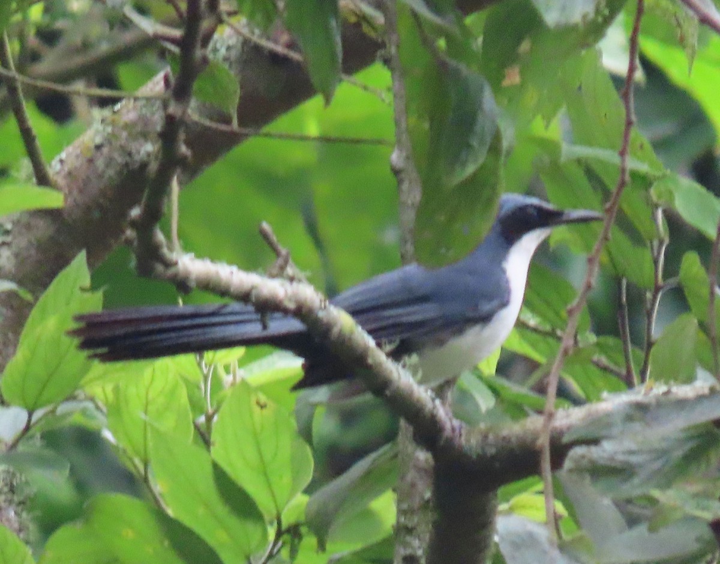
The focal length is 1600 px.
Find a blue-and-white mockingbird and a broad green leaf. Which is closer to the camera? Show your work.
Blue-and-white mockingbird: at (378, 306), depth ~ 84.8 cm
Broad green leaf: at (261, 449), depth ~ 70.6 cm
Compare the depths: 70.6 < 84.8
Answer: broad green leaf
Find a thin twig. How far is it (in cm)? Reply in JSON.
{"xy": [287, 136], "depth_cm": 66.7}
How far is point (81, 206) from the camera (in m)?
0.850
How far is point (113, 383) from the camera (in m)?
0.710
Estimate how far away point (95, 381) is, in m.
0.709
